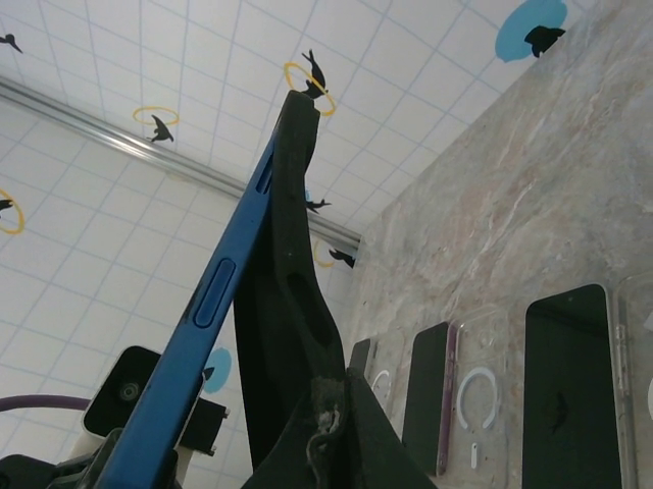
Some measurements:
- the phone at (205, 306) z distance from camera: 3.5 inches
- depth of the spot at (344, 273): 36.8 inches
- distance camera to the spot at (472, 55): 20.6 inches
